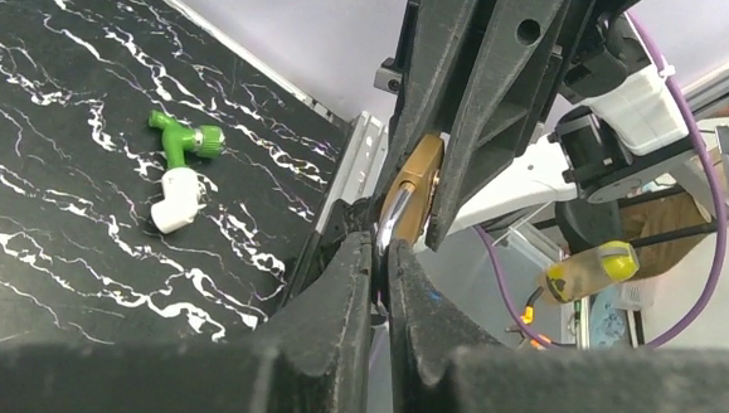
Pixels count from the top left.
**Question:** Checking: how far is the surface at (458, 35) from my camera right now in inches? Roughly is fine.
**Answer:** Roughly 7 inches

**Question:** In terms of distance from the camera, does the surface at (358, 325) exceed the surface at (690, 67)? (Y/N)
**Answer:** N

**Question:** does the surface at (394, 5) sit further than 20 inches away from the lens
(Y/N)
**Answer:** Y

**Question:** At what distance from the camera does the surface at (433, 66) appear in inches? Roughly is fine.
**Answer:** Roughly 7 inches

**Question:** Is the surface at (436, 217) further away from the camera than the surface at (392, 271)? (Y/N)
**Answer:** Y

**Question:** How far does the surface at (458, 35) sit from the surface at (394, 5) in inches? Roughly is fine.
**Answer:** Roughly 23 inches

**Question:** What's the straight distance from the surface at (690, 67) over to the surface at (436, 217) in inches? Roughly is fine.
**Answer:** Roughly 27 inches

